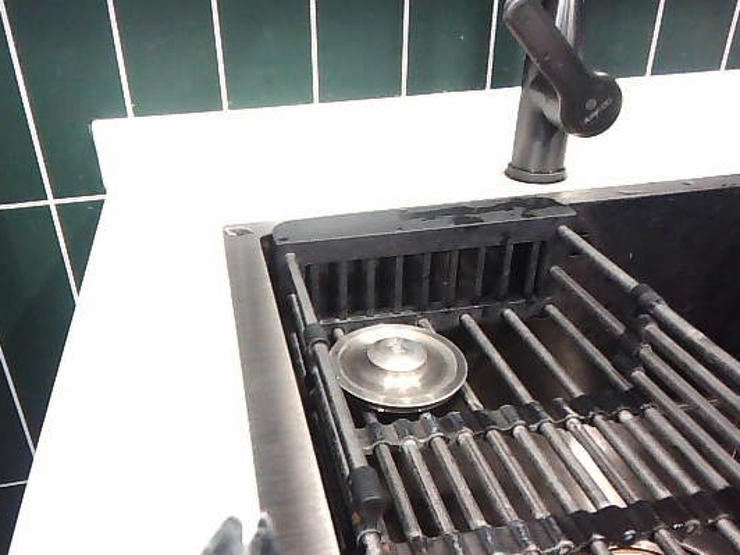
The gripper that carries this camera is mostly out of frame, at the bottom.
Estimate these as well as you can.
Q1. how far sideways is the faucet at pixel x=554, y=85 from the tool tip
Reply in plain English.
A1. The left-right offset of the faucet at pixel x=554, y=85 with respect to the end effector is 16.9 cm right.

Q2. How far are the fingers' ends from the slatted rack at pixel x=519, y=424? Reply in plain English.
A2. Measured from the fingertips, the slatted rack at pixel x=519, y=424 is 29.8 cm away.

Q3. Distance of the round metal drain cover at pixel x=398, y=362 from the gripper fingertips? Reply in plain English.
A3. Straight-line range from the fingertips to the round metal drain cover at pixel x=398, y=362: 30.0 cm.

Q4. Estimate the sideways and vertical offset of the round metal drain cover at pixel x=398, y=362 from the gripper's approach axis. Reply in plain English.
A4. The in-plane displacement from the gripper axis to the round metal drain cover at pixel x=398, y=362 amounts to 6.2 cm right and 14.8 cm down.

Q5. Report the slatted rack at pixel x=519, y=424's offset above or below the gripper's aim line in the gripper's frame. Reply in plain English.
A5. The TCP, moving up or down in the gripper frame to center on the slatted rack at pixel x=519, y=424, needs to go 16.3 cm down.

